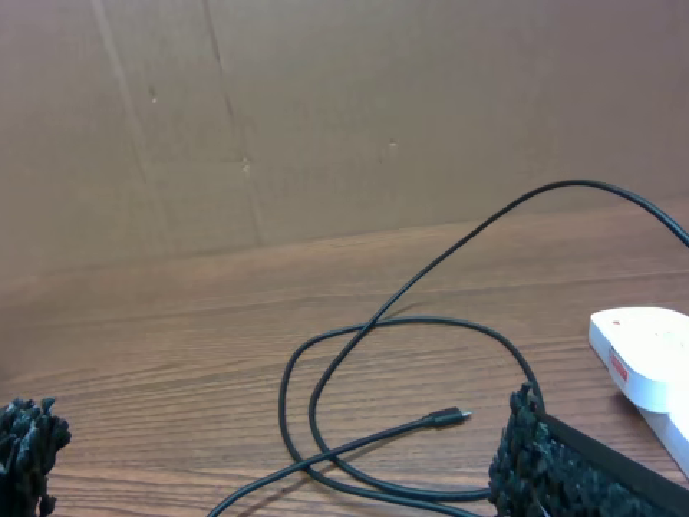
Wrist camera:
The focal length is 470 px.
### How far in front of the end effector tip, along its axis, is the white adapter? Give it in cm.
Roughly 13.0 centimeters ahead of the tips.

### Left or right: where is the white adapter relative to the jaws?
Right for the white adapter.

